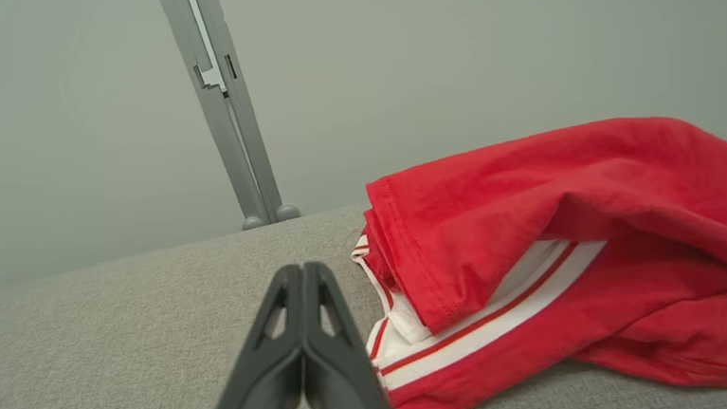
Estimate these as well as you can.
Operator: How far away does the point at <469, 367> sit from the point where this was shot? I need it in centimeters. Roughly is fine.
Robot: about 24 centimeters
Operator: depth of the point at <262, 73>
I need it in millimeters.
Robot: about 650 millimeters
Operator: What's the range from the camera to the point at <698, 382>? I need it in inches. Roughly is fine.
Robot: about 10 inches
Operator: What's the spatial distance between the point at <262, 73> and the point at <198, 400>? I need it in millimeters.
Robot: about 487 millimeters
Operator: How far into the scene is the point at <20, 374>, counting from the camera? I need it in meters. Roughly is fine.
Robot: about 0.32 meters
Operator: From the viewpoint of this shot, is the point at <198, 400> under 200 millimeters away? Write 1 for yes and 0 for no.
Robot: 0
